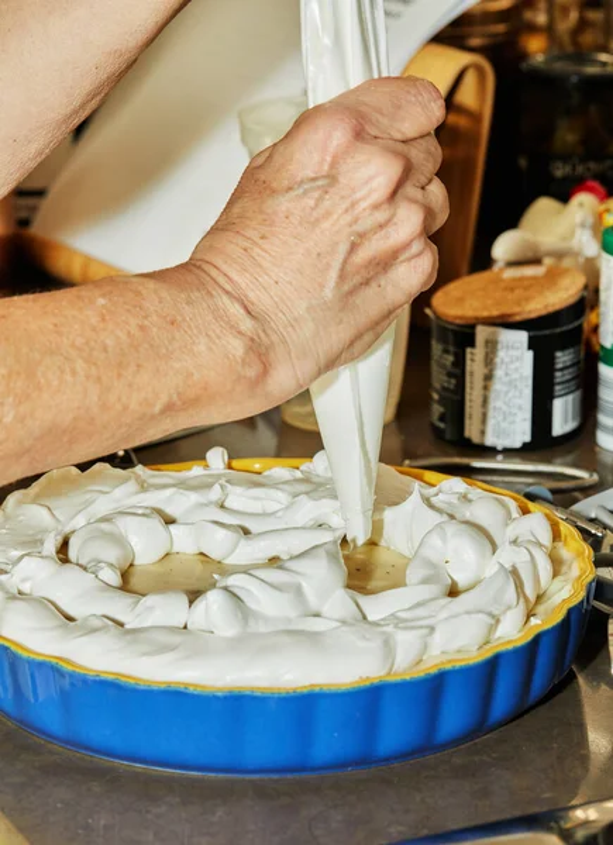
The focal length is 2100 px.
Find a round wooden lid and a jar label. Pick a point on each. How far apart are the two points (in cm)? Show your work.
Round wooden lid: at (509, 295), depth ≈ 122.0 cm
Jar label: at (499, 389), depth ≈ 120.2 cm
Difference across the image ≈ 5.6 cm
Depth difference = 122.0 - 120.2 = 1.8 cm
Straight-line distance = sqrt(difference across the image^2 + depth difference^2) = sqrt(5.6^2 + 1.8^2) = 5.9 cm
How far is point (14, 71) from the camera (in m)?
1.03
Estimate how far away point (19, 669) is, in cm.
86.0
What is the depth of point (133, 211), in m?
1.39
